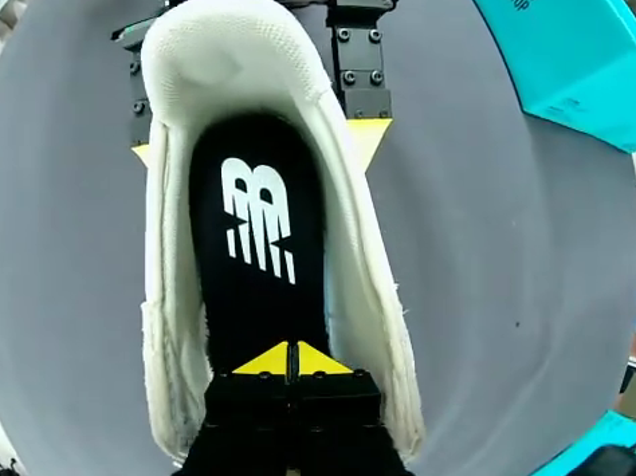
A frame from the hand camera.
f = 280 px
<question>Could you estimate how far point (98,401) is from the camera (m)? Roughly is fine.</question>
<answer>0.14</answer>
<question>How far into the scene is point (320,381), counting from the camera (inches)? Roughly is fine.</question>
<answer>3</answer>
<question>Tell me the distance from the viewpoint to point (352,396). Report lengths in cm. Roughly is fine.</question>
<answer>7</answer>
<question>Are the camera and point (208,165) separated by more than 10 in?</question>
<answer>no</answer>
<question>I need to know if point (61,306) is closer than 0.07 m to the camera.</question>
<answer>no</answer>
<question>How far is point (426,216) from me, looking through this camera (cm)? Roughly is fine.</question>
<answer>17</answer>
